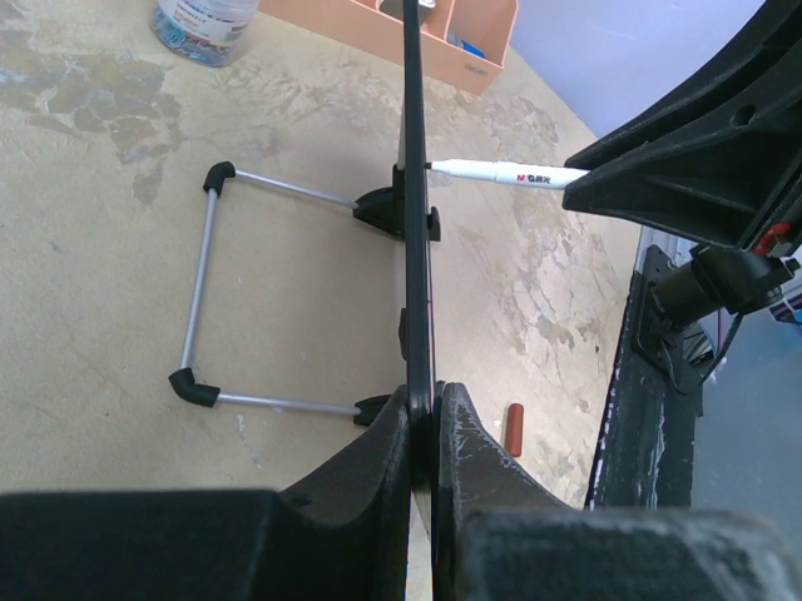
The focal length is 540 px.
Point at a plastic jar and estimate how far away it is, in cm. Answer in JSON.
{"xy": [199, 25], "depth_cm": 35.3}
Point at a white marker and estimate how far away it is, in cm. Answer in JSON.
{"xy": [535, 175], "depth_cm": 24.1}
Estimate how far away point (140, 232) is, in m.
0.30
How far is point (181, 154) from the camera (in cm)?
33.6
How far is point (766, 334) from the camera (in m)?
0.81
